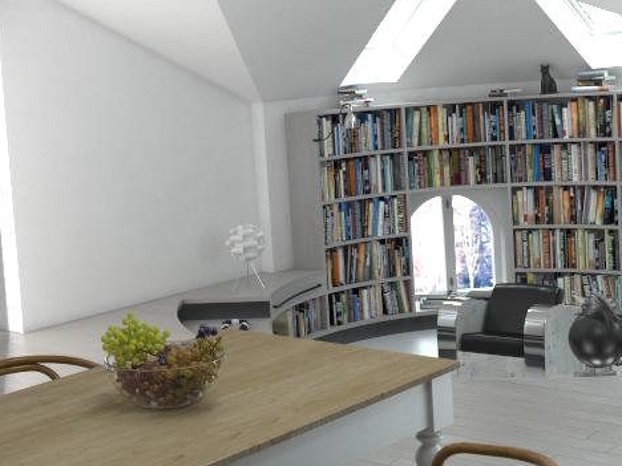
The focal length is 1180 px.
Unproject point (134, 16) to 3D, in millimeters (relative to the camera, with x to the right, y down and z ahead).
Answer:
(-1279, -1580, 8454)

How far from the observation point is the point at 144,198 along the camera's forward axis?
9192 millimetres

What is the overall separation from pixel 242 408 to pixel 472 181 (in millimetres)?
7639

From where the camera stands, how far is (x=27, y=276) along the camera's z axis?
8.33 metres

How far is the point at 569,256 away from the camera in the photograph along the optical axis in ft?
35.2

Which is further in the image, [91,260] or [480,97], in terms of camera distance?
[480,97]

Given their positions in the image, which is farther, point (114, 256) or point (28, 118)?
point (114, 256)

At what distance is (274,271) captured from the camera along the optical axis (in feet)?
33.7

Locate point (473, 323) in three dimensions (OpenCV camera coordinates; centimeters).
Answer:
(120, 67, 900)

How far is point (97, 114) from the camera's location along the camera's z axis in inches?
346

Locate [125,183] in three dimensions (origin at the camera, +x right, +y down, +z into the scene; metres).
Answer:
(-1.43, -0.38, 9.03)

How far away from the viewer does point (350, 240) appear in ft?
34.3

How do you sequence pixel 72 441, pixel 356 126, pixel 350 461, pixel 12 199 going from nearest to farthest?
1. pixel 72 441
2. pixel 350 461
3. pixel 12 199
4. pixel 356 126

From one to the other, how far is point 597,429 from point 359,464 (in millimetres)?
1163

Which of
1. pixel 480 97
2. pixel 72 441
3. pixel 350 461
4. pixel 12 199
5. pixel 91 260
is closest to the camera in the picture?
pixel 72 441

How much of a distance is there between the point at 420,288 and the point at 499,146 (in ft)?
55.3

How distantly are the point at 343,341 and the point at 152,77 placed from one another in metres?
2.94

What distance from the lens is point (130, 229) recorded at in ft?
29.8

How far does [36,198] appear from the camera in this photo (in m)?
8.37

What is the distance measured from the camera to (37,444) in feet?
10.4

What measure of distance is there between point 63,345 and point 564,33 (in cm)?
505

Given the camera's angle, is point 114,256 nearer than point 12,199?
No

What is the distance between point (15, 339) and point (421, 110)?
438 centimetres
